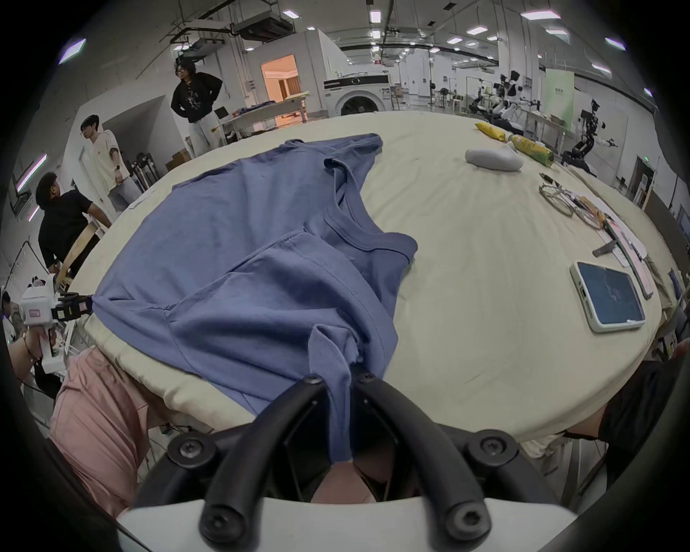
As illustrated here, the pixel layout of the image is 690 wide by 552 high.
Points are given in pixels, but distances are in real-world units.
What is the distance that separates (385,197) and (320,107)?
6.884 m

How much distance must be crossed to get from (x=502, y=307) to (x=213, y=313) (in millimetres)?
200

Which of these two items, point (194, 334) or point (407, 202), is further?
point (407, 202)

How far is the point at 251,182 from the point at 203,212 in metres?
0.102

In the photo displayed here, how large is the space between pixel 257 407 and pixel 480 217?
257 millimetres

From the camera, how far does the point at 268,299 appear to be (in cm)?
12.5

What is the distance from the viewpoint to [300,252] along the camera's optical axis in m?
0.131

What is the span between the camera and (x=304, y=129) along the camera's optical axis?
2.060 feet

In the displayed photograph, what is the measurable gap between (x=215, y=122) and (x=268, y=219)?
238.9cm

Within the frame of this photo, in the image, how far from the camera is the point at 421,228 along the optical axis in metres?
0.185

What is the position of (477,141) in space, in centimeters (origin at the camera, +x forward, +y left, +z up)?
(38.2, -34.4, 35.1)

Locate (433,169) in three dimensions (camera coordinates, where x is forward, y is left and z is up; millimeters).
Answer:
(270, -137, 167)

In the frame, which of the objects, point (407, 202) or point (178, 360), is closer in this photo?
point (178, 360)

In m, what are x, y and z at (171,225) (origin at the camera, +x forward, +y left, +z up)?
(0.299, 0.342, 0.101)

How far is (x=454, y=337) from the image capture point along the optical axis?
0.379ft

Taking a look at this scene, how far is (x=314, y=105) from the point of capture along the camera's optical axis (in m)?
4.794

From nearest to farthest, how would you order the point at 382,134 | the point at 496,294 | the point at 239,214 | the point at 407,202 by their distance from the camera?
the point at 496,294
the point at 407,202
the point at 239,214
the point at 382,134

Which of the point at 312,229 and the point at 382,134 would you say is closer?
the point at 312,229

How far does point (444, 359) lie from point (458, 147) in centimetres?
45.0

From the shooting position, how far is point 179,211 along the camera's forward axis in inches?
13.15

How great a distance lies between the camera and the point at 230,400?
0.103 meters

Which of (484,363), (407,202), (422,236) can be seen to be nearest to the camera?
(484,363)

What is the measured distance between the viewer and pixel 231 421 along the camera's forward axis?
0.347 ft
